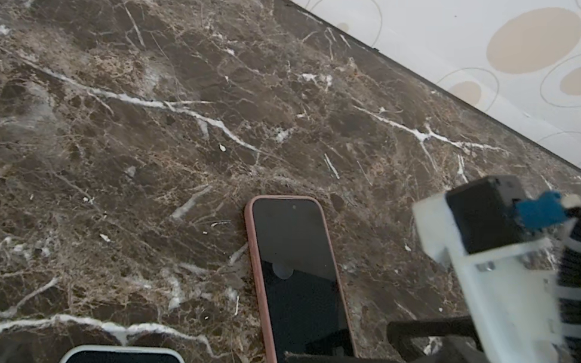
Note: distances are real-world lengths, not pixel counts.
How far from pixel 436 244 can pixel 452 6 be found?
0.407 meters

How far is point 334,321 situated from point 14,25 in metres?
0.322

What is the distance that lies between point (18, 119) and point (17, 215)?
2.54 inches

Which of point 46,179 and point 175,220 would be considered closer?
point 46,179

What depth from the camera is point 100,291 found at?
0.802 ft

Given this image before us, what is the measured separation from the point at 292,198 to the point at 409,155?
194 mm

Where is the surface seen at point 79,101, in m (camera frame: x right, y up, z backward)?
(-0.159, 0.056, -0.277)

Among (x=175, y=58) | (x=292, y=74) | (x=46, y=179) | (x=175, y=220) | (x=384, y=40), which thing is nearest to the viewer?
(x=46, y=179)

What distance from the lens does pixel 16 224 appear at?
228 millimetres

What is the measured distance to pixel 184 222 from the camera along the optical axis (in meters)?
0.294

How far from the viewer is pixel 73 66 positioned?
0.283m

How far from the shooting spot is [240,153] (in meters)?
0.347

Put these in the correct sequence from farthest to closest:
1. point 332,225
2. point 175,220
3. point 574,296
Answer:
point 332,225, point 175,220, point 574,296

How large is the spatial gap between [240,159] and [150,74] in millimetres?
103

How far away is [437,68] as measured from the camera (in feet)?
1.993

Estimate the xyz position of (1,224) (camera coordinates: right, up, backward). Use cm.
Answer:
(-17.6, -2.5, -22.3)

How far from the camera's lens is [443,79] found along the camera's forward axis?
0.623m

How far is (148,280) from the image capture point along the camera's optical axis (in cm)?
26.4

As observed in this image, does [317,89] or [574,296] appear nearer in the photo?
[574,296]

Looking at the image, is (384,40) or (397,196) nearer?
(397,196)

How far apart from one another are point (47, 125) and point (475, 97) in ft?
1.968

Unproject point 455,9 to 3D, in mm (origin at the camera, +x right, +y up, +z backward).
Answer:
(205, 207, -529)

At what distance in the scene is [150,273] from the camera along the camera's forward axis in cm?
26.7
